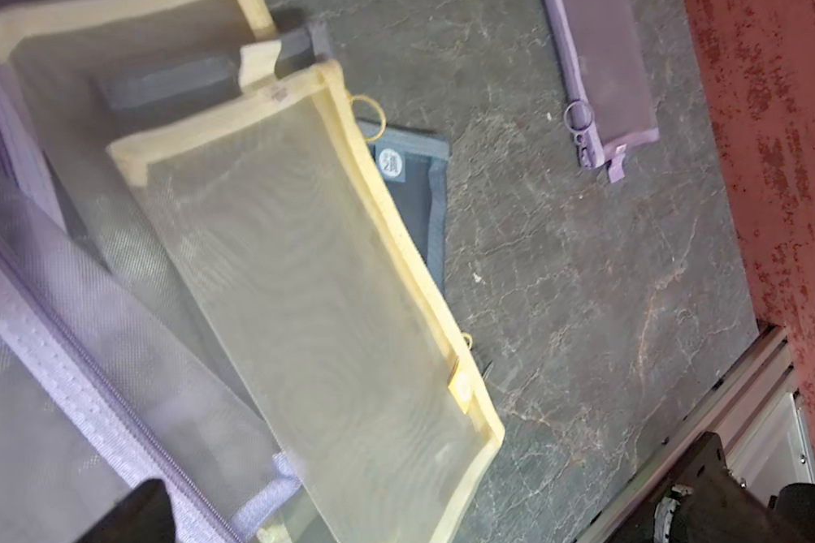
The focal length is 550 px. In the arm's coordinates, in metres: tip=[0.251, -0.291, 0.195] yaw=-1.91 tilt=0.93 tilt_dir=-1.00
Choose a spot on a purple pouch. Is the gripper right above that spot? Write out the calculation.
Purple pouch: at (611, 117)
Going straight down, the gripper lands at: (179, 401)
Gap right in the picture ~ 0.327 m
Gap up in the picture ~ 0.185 m
Picture right, in the arm's axes = (cos(yaw), sin(yaw)) = (cos(-1.91), sin(-1.91)) = (-0.333, -0.943)
Picture up, in the arm's axes = (-sin(yaw), cos(yaw)) = (0.943, -0.333)
Move = gap right * picture right + gap up * picture up = 0.327 * (-0.333, -0.943) + 0.185 * (0.943, -0.333) = (0.066, -0.370) m
Target = tip + move = (0.251, -0.291) + (0.066, -0.370) = (0.317, -0.661) m
Length of the move = sqrt(0.066**2 + (-0.370)**2) = 0.376 m
Lined up (within 0.02 m)? 0.376 >= 0.02, so no
